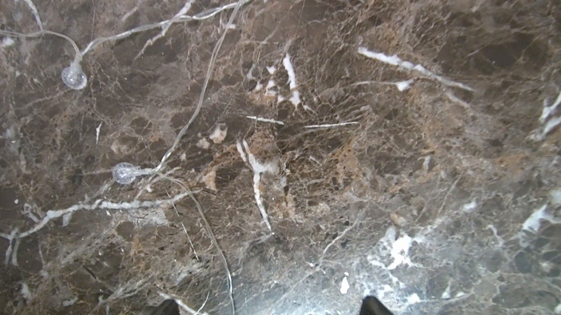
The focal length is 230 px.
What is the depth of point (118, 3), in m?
0.199
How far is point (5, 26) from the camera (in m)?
0.214
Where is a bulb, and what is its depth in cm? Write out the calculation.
Pixel: (73, 76)
Edge pixels: (67, 66), (80, 89)
Size in pixels = sqrt((80 - 67)^2 + (89 - 66)^2) = 26 px
Physical size ≈ 2.3 cm
Depth = focal length * physical size / size in pixels = 230 * 2.3 / 26 = 20.3 cm
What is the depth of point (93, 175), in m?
0.200
